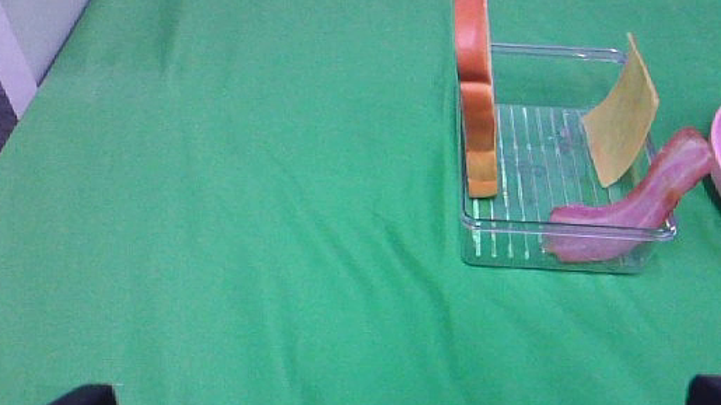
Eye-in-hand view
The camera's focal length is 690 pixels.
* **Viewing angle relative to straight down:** 44°
